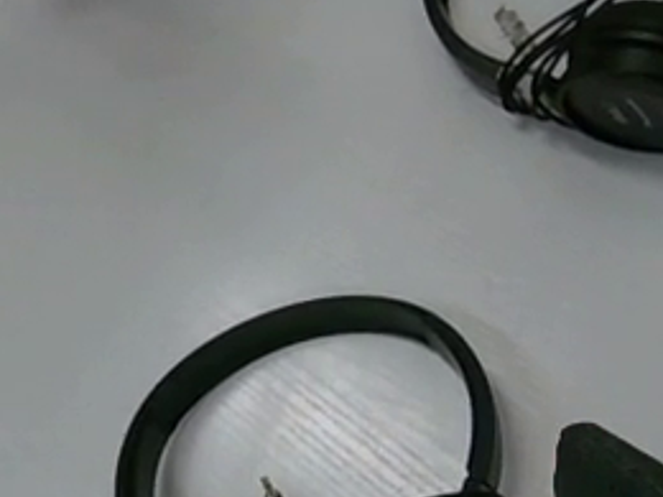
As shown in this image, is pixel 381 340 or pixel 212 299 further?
pixel 212 299

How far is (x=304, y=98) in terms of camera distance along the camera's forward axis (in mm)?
477

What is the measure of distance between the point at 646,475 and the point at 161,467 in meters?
0.33

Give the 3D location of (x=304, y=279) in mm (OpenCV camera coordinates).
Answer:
(-12, 14, 439)

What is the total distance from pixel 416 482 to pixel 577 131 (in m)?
0.17

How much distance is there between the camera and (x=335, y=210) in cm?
44.9

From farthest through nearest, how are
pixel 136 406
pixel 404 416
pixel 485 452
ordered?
1. pixel 136 406
2. pixel 404 416
3. pixel 485 452

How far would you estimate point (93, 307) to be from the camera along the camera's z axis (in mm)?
460

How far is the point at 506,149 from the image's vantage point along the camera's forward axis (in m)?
0.44

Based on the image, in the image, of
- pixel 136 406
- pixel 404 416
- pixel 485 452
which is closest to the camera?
pixel 485 452

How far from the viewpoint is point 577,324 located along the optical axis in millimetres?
402

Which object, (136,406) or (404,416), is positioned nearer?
(404,416)

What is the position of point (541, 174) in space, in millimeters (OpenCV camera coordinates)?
(89, -31, 431)

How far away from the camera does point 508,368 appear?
0.40 metres

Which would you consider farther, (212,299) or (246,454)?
(212,299)

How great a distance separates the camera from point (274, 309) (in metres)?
0.44

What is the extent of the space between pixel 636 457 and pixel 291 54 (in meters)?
0.39

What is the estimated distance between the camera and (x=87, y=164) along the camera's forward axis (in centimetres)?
49.2

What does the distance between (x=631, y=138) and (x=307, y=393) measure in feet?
0.55

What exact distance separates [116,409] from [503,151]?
0.20 metres

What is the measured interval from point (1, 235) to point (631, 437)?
306mm

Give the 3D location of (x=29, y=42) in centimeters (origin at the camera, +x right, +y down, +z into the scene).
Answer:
(-16.0, -10.9, 53.3)

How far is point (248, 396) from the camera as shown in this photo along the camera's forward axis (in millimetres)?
421
